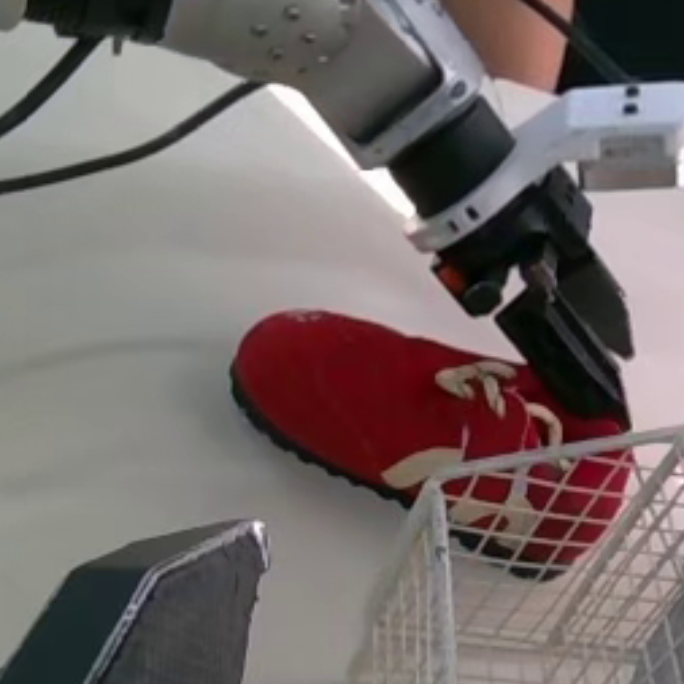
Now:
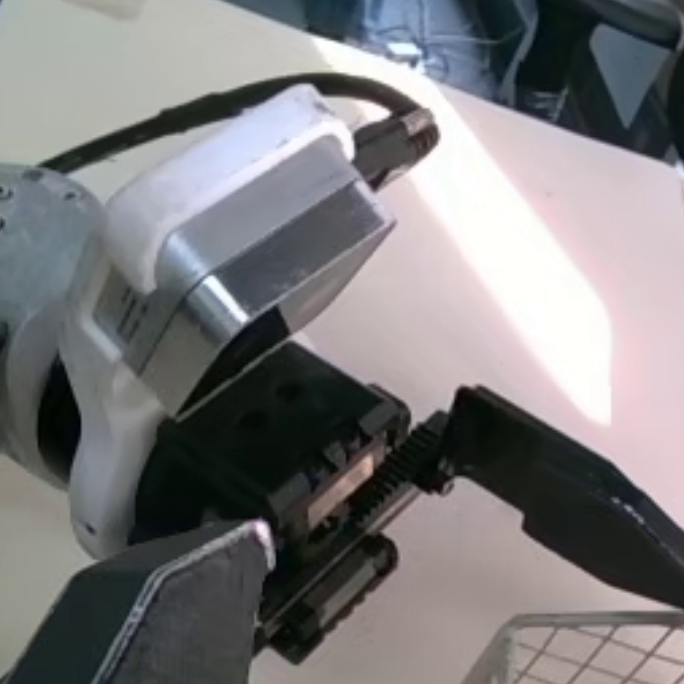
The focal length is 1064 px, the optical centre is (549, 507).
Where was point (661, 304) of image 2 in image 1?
hidden
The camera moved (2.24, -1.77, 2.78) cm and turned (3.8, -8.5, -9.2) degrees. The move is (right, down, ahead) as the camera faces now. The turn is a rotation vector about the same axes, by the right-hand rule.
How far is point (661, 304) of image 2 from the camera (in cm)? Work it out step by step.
Match in image 1: hidden, so can't triangulate
Depth ≈ 58.8 cm
